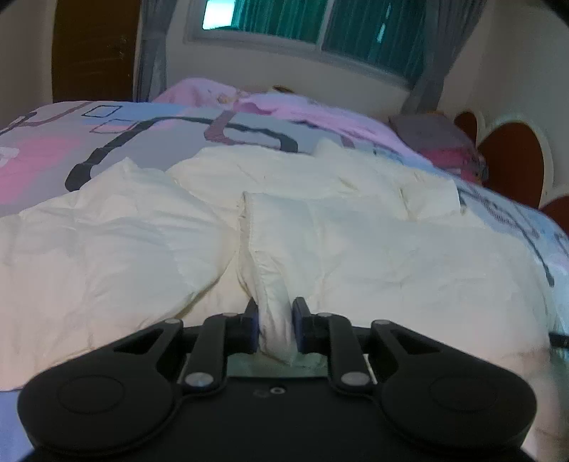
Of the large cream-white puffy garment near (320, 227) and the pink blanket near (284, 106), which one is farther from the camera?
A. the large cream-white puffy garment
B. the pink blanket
B.
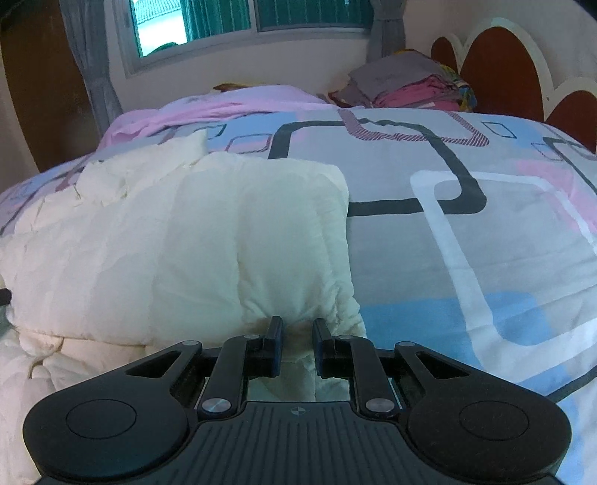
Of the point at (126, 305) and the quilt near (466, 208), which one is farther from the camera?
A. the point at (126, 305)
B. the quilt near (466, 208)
B.
